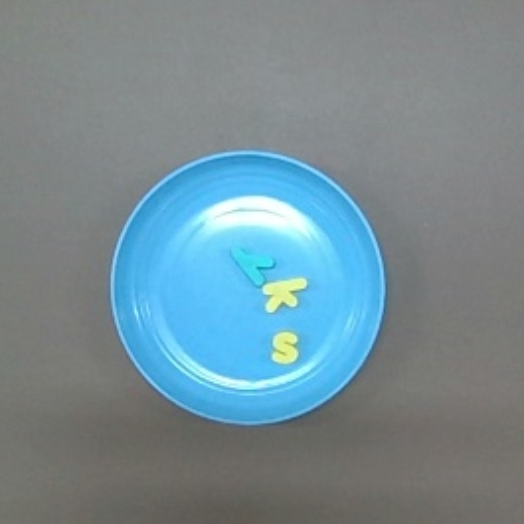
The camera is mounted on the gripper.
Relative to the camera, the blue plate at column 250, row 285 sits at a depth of 22 inches.
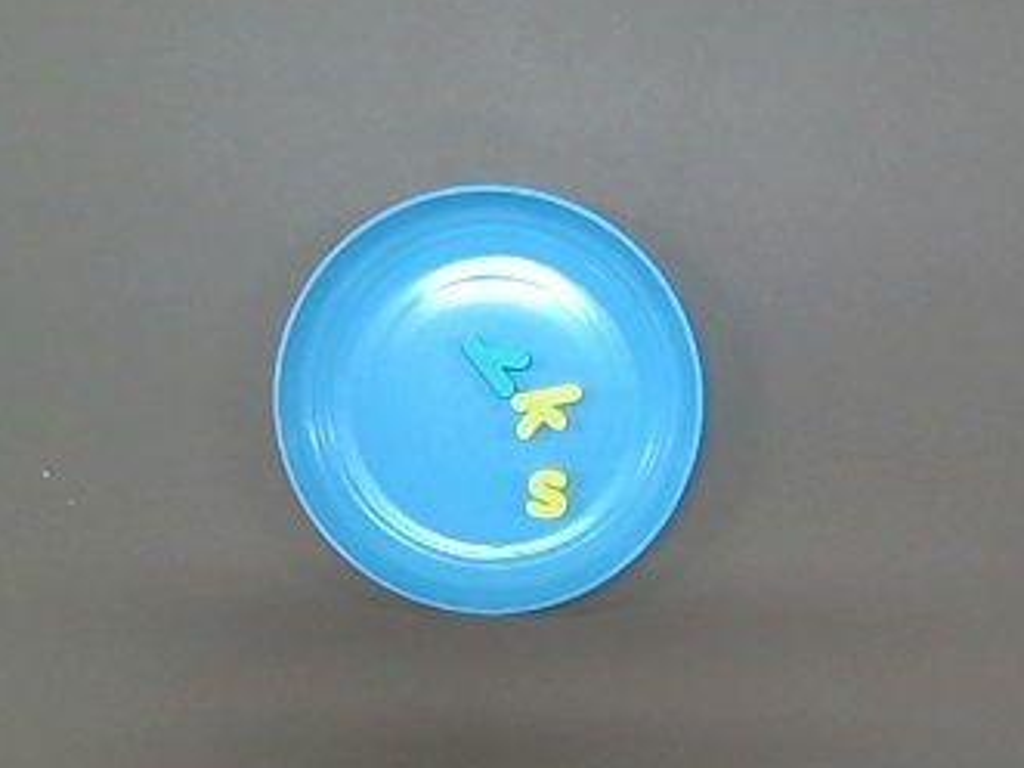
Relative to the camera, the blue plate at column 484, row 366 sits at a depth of 22 inches.
